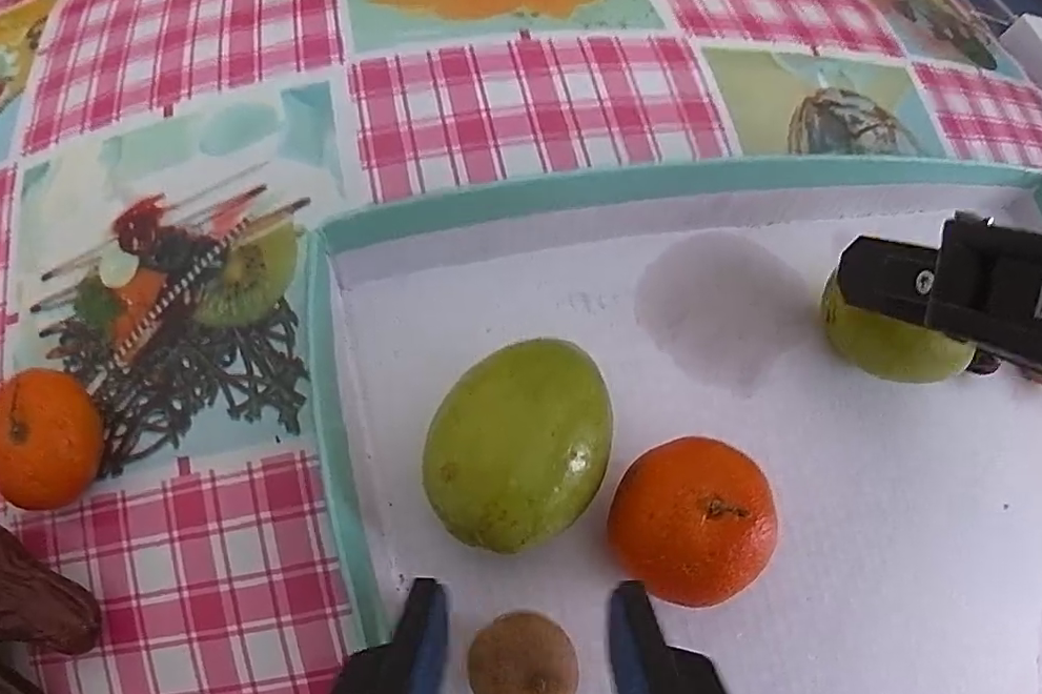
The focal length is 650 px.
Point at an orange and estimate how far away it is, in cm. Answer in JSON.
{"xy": [694, 524], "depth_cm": 13.1}
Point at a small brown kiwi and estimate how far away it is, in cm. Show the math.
Location: (524, 671)
Endpoints: (474, 693), (574, 647)
Apparent span = √((574 - 474)² + (693 - 647)²) = 110 px
True span ≈ 2.4 cm
Distance = focal length · true span / apparent span = 650 · 2.4 / 110 = 14.2 cm
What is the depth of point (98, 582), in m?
0.14
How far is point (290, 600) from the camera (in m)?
0.15
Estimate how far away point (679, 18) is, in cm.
20.7
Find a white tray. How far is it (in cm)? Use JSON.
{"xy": [968, 580], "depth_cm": 16.9}
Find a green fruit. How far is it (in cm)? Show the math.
Location: (518, 439)
Endpoints: (490, 549), (547, 339)
Apparent span = √((547 - 490)² + (549 - 339)²) = 218 px
True span ≈ 4.7 cm
Distance = focal length · true span / apparent span = 650 · 4.7 / 218 = 14.0 cm
